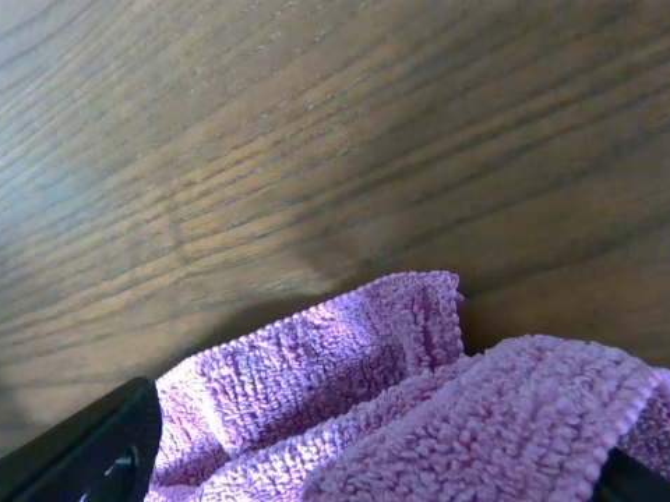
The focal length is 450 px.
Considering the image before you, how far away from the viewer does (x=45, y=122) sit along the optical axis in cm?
19.0

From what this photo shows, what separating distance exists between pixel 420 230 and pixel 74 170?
146 mm

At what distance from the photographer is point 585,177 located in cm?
10.6

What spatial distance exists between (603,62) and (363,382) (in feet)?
0.317

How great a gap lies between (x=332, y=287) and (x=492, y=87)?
0.069m

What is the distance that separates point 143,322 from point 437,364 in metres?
0.112

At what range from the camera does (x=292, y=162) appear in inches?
5.46

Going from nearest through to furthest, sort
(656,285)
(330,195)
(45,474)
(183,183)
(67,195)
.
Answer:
1. (45,474)
2. (656,285)
3. (330,195)
4. (183,183)
5. (67,195)

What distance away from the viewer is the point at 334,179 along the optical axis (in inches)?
5.23

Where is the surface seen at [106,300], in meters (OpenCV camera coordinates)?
(-0.090, 0.020, 0.175)

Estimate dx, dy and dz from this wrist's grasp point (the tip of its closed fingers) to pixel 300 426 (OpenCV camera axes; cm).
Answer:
(-0.7, 1.6, 3.4)

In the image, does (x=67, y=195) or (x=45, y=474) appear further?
(x=67, y=195)

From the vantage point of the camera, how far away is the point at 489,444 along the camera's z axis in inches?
2.67

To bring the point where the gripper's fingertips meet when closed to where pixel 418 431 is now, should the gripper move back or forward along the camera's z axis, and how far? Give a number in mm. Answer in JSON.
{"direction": "back", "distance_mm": 22}

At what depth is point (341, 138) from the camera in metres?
0.132

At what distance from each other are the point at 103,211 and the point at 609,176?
0.554 ft

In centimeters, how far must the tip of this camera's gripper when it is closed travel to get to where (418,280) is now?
4.4

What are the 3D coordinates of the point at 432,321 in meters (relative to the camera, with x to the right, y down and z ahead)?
(0.024, 0.018, 0.115)

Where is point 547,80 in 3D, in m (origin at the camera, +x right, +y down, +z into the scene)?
(0.051, -0.041, 0.109)

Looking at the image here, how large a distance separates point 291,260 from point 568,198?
0.077 m

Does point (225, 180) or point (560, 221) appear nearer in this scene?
point (560, 221)

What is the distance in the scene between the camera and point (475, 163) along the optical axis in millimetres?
116

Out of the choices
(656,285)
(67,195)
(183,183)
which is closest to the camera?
(656,285)

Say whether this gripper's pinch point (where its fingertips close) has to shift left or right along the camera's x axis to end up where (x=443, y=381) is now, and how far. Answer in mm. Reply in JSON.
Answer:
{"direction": "right", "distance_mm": 28}

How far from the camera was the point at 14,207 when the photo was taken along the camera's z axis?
20.0 cm

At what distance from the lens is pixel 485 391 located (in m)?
0.076

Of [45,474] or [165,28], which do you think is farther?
[165,28]
